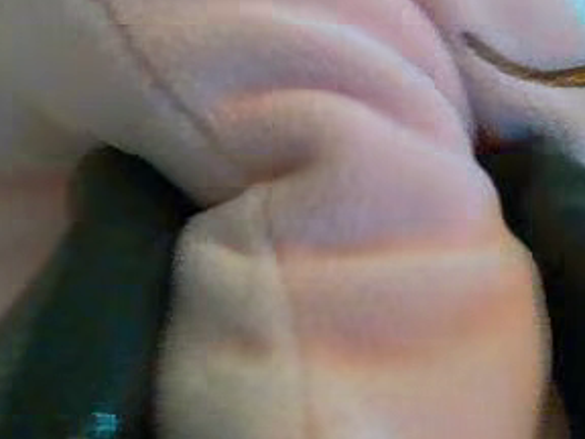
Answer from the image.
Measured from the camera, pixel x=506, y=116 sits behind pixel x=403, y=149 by 1.0 inches.
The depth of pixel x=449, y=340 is 2.7 inches.
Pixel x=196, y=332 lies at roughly 2.6 inches from the camera.
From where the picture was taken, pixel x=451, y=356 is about 2.6 inches away.
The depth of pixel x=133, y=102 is 3.0 inches.
